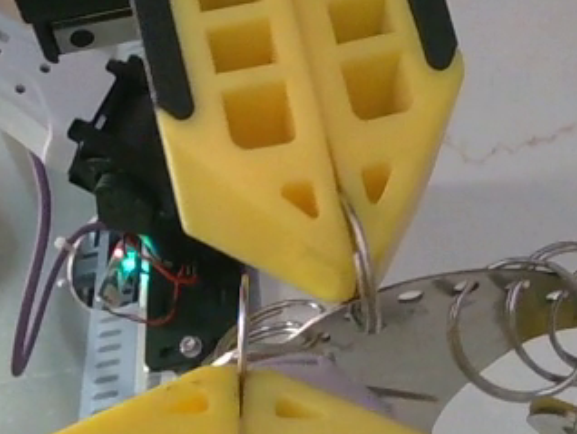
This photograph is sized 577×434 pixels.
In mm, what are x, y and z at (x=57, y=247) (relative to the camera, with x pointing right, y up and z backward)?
(-182, -24, -552)

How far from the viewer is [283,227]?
108mm

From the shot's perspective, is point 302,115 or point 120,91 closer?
point 302,115

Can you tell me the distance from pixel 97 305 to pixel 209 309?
0.315ft

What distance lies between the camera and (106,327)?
49.9 cm

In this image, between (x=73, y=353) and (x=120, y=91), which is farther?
(x=73, y=353)

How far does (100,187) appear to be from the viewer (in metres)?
0.390

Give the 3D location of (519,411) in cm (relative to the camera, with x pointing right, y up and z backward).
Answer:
(12.0, -10.0, -39.1)

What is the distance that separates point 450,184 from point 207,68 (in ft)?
1.267

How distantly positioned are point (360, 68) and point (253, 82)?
0.058ft

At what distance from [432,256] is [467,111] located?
0.116 metres

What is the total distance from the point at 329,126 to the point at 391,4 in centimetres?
2.3

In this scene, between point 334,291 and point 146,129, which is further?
point 146,129

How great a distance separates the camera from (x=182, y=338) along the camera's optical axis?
464 millimetres

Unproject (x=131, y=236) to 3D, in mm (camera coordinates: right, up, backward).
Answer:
(-108, -13, -485)

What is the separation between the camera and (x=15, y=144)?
2.097ft

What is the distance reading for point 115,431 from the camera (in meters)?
0.075

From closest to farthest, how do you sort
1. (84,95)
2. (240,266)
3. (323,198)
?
(323,198), (84,95), (240,266)

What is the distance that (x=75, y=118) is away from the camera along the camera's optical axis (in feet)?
1.256

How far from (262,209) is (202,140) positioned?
0.014 metres

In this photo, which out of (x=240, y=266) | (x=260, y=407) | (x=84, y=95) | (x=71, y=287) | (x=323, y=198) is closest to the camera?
(x=260, y=407)

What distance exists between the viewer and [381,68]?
11.4cm

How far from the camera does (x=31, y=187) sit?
0.601 meters
